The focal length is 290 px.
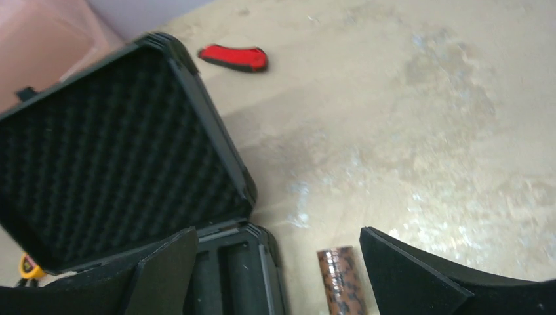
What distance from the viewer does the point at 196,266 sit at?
35.4cm

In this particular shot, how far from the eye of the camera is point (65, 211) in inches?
15.16

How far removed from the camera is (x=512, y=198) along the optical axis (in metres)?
0.284

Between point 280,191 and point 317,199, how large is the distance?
5.1 centimetres

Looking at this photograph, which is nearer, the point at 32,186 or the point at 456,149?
the point at 456,149

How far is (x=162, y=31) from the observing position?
1.935 ft

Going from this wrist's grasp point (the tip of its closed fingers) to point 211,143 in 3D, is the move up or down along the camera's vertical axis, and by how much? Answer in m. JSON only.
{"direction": "up", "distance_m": 0.054}

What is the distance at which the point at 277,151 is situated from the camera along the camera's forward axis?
0.399 metres

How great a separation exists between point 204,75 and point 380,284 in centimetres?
46.9

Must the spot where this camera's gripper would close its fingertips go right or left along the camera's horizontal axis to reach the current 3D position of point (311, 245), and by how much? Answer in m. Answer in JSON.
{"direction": "right", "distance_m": 0.037}

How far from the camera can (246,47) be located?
487 mm

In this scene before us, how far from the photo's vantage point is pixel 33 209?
0.388 m

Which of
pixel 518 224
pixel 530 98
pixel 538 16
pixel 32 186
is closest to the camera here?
pixel 518 224

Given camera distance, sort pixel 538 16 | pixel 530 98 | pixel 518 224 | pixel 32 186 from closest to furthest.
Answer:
pixel 518 224
pixel 530 98
pixel 538 16
pixel 32 186

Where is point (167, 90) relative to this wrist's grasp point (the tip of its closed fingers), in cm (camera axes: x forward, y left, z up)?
(13.4, 11.2, 10.5)

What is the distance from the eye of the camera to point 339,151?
367mm

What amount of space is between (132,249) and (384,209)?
1.054 feet

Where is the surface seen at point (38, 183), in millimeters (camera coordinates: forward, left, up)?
(369, 321, -29)

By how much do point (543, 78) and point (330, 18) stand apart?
0.928 ft

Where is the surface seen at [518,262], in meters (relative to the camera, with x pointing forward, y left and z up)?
(0.267, -0.223, -0.096)

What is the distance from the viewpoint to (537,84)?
1.017ft

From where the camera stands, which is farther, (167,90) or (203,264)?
(203,264)

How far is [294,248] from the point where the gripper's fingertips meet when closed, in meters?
0.214

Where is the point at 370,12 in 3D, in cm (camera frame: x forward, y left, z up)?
(42.1, -13.0, 22.2)

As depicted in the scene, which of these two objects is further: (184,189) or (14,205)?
(14,205)

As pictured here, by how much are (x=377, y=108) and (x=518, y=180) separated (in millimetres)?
168

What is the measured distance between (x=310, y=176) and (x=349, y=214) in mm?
70
